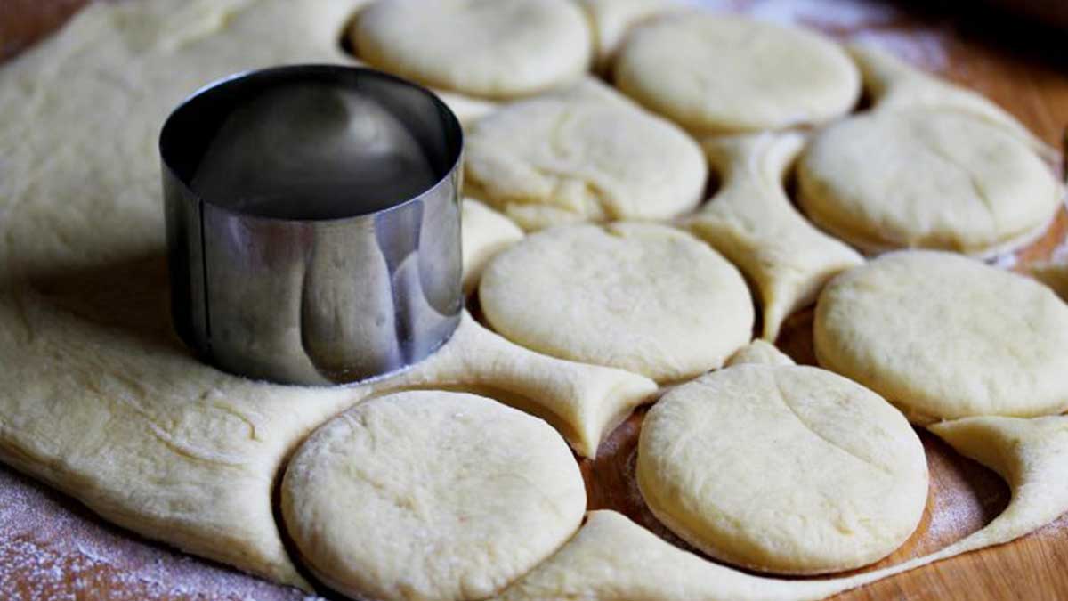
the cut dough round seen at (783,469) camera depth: 47 cm
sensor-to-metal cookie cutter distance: 47 cm
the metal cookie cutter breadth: 8 cm
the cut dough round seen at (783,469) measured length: 7 cm
